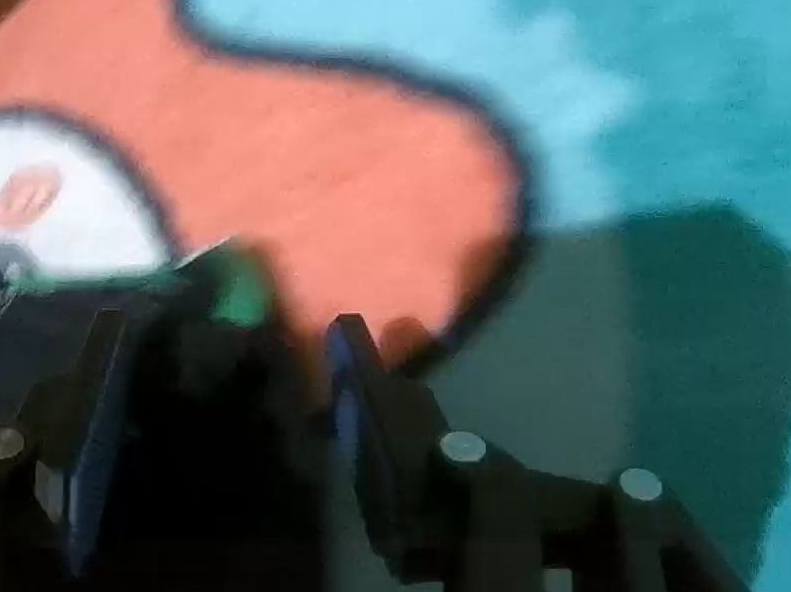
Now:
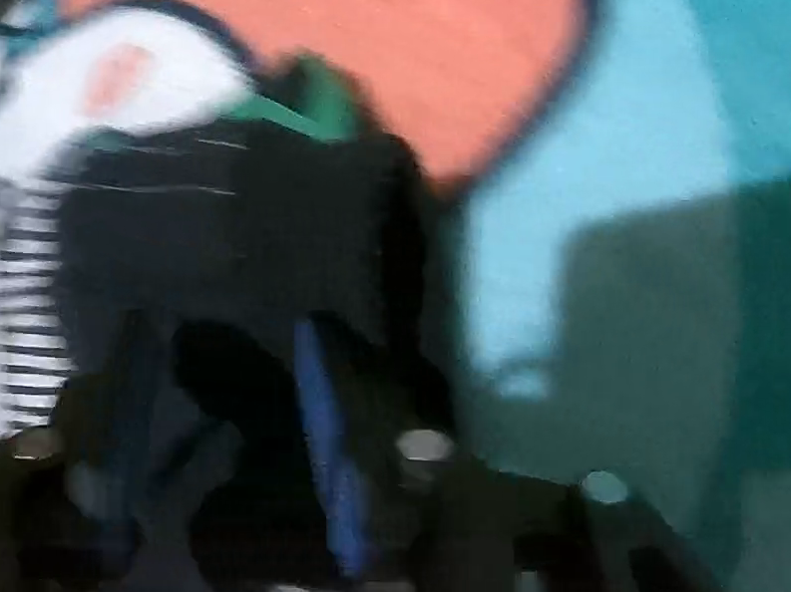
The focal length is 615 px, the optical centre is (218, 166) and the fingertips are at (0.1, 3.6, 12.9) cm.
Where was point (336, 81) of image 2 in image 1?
[253, 268]
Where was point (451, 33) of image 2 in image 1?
[375, 235]
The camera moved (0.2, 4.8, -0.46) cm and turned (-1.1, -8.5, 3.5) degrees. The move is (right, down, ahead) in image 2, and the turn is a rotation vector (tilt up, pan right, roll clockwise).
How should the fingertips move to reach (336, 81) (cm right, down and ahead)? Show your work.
In image 1: (253, 268)
Lens distortion: small
Without the rotation = (253, 268) rotated by (1.1, 8.5, -3.5) degrees = (352, 253)
Disparity in y = 253 − 81 = 172 px
Pixels from centre = 253 − 166 = 87 px
Depth = (focal length × move down − pixels from centre × move ahead) ÷ disparity = (615 × 4.8 − 87 × (-0.46)) ÷ 172 = (2952 − (-40.02)) ÷ 172 = 2992.02 ÷ 172 = 17.4 cm
Right of the camera = (x − centre x) × depth ÷ focal length = (336 − 218) × 17.4 ÷ 615 = 3.3 cm
Down from the camera = (y − centre y) × depth ÷ focal length = (81 − 166) × 17.4 ÷ 615 = -2.4 cm
Offset = (right, down, depth) − fingertips = (3.3, -2.4, 17.4) − (0.1, 3.6, 12.9) = (3.2, -6.0, 4.5) cm
Between the fingers? no
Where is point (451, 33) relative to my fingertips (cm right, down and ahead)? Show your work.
In image 1: (375, 235)
Lens distortion: large, but it has little effect on this depth
Without the rotation = (375, 235) rotated by (1.1, 8.5, -3.5) degrees = (480, 213)
Disparity in y = 213 − 33 = 180 px
Pixels from centre = 213 − 166 = 47 px
Depth = (focal length × move down − pixels from centre × move ahead) ÷ disparity = (615 × 4.8 − 47 × (-0.46)) ÷ 180 = (2952 − (-21.62)) ÷ 180 = 2973.62 ÷ 180 = 16.5 cm
Right of the camera ≈ 6.7 cm
Down from the camera ≈ -3.8 cm
Offset = (right, down, depth) − fingertips = (6.7, -3.8, 16.5) − (0.1, 3.6, 12.9) = (6.6, -7.4, 3.6) cm
Between the fingers? no
